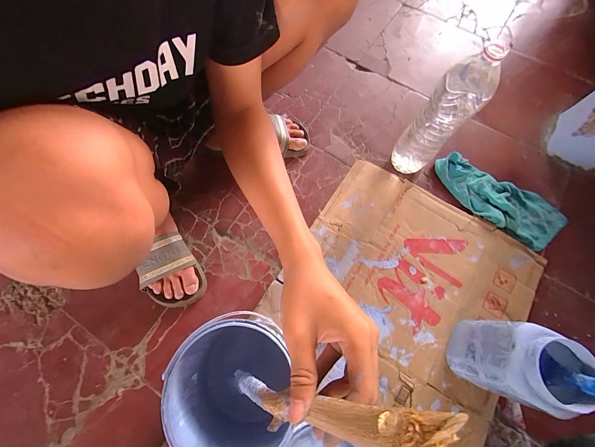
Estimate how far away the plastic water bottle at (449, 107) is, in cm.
53.3
